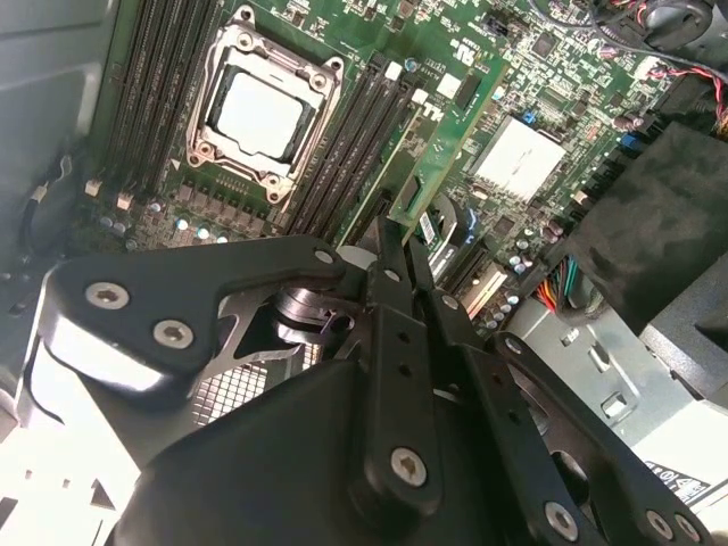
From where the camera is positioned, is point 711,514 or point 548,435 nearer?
point 548,435

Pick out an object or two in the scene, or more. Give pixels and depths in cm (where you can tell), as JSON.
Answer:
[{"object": "socket", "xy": [258, 113], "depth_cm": 27.1}, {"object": "ram", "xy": [454, 143]}]

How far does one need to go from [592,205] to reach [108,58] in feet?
1.035

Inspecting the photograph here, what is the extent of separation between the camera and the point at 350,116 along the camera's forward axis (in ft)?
0.912

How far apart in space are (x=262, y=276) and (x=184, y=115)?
22.3cm

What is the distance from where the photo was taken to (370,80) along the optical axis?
0.268 m

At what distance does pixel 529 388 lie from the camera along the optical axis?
0.371ft

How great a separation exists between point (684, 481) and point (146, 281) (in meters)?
0.296

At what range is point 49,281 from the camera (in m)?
0.071

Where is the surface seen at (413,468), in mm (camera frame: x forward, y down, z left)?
(66, 29, -8)

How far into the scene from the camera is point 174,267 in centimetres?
8.7

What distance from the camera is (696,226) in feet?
0.725

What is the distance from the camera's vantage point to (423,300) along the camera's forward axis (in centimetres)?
13.2

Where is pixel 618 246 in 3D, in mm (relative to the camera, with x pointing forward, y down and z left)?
(260, -14, -148)

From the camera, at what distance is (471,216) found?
1.001 ft

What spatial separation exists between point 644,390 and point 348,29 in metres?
0.258

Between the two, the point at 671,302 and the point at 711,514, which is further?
the point at 711,514

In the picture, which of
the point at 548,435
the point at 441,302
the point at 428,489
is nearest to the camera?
the point at 428,489
